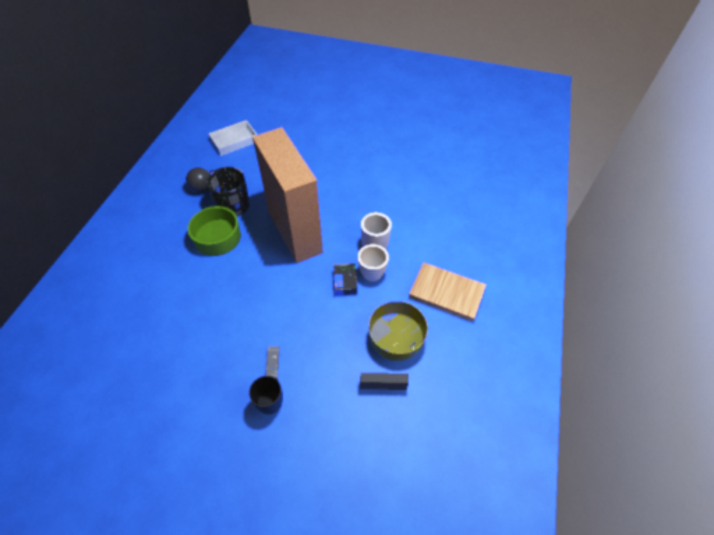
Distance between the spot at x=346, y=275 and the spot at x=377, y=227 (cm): 13.0
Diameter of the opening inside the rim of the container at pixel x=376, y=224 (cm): 5.0
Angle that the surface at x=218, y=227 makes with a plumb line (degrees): 89
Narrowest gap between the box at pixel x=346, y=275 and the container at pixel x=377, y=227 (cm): 4.4
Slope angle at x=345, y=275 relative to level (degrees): 0
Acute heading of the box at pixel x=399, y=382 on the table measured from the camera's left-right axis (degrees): 1
